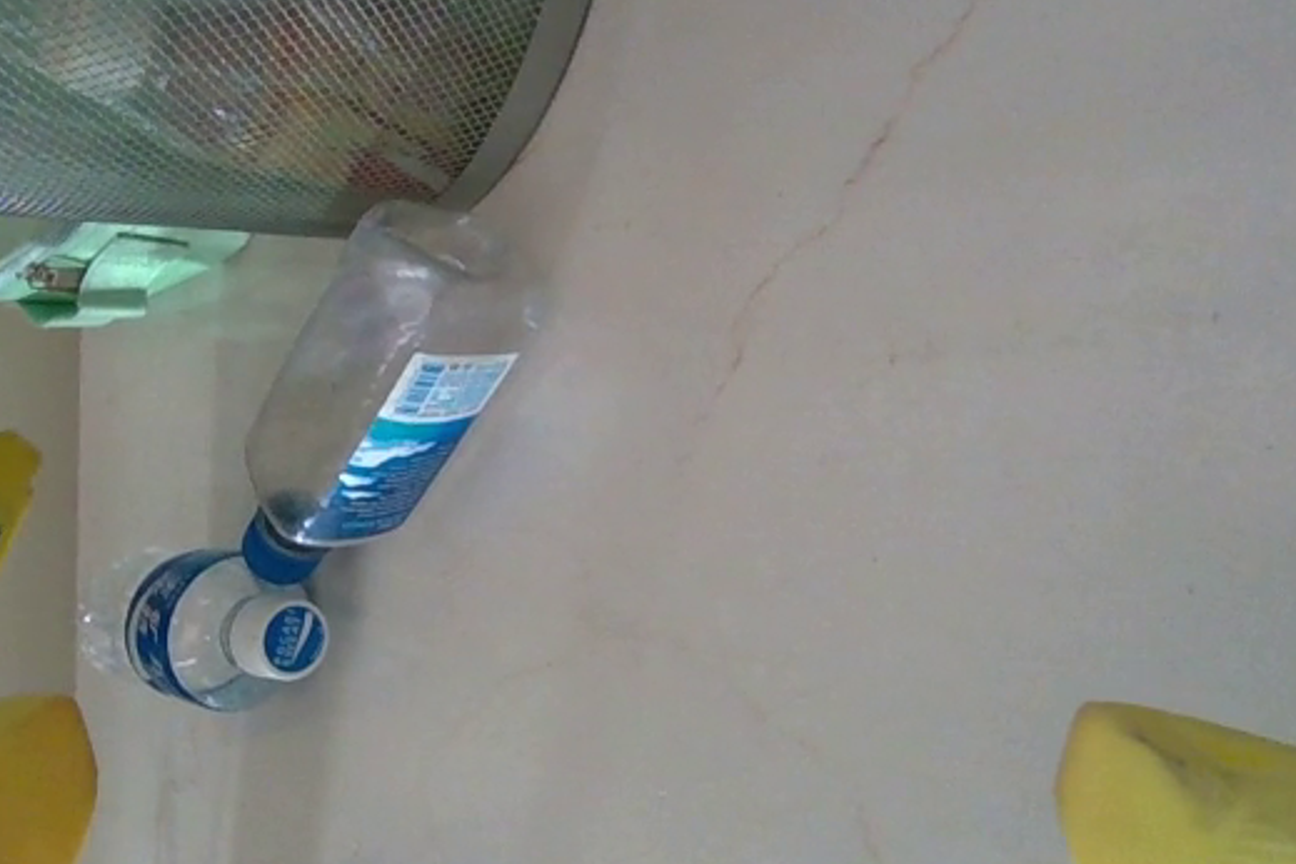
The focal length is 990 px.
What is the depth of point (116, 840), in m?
0.59
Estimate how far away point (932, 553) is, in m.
0.21
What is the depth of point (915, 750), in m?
0.22
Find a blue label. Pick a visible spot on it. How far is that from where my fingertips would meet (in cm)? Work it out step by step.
Where the fingertips would meet: pixel (575, 748), depth ≈ 9.4 cm
Blue label: pixel (158, 595), depth ≈ 38.5 cm
Ahead = object depth - fingertip depth = 38.5 - 9.4 = 29.1 cm
Right of the fingertips ≈ -16.0 cm
Down from the fingertips ≈ 4.5 cm
Total distance = √(ahead² + right² + down²) = √(29.1² + (-16.0)² + 4.5²) = 33.5 cm
